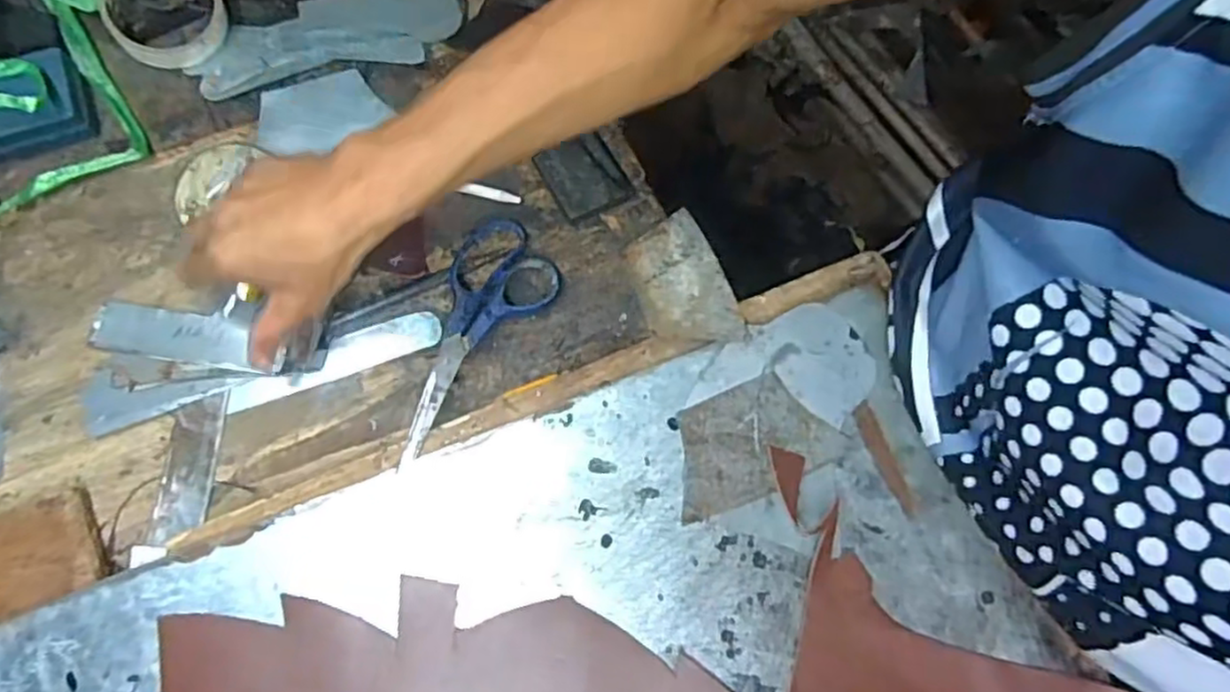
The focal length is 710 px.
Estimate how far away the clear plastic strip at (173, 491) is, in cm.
46.0
